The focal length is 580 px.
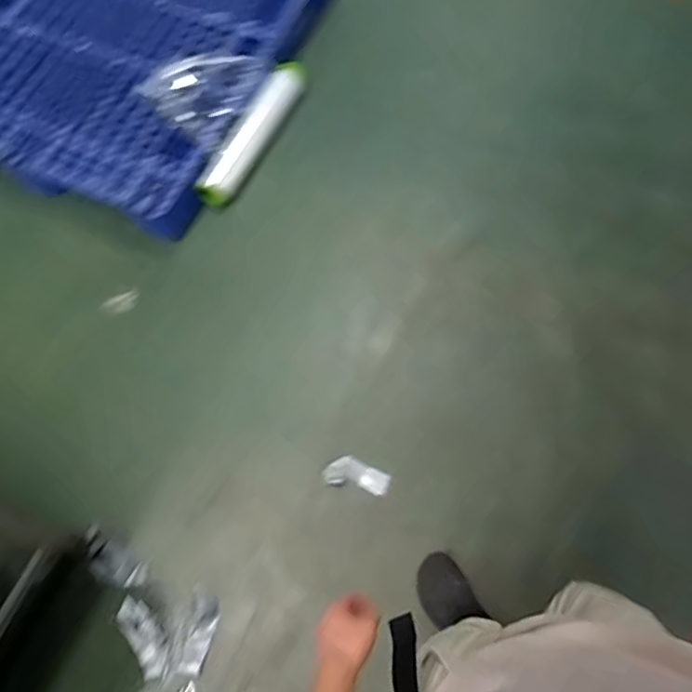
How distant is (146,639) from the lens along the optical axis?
144.7cm

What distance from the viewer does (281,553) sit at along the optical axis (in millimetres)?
1565

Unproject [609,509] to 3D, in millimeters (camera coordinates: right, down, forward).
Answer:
(723, 447, 1599)

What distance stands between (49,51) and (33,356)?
3.629 ft

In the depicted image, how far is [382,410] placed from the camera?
166.2 centimetres

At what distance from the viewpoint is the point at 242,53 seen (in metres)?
2.043

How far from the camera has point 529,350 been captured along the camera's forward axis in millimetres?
1698

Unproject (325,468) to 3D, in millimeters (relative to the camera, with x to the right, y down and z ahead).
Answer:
(-57, 336, 1602)

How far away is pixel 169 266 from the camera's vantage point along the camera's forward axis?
2.036 m

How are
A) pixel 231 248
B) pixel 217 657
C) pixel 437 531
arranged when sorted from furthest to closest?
pixel 231 248 → pixel 437 531 → pixel 217 657

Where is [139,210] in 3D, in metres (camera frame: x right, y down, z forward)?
(-0.645, -0.424, 1.826)

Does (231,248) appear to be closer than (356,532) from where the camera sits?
No

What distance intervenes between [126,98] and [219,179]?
1.467 ft

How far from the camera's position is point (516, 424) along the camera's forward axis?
5.439ft

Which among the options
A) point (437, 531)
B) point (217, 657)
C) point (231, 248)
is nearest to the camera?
point (217, 657)

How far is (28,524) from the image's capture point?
1572 mm

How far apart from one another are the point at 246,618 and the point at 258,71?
172.2cm

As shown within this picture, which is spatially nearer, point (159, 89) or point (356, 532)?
point (356, 532)

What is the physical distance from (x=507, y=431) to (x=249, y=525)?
76.1 cm

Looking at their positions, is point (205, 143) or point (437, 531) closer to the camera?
point (437, 531)

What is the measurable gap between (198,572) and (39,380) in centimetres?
94.8

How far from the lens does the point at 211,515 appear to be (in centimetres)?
157.0

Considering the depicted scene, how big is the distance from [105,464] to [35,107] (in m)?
1.257
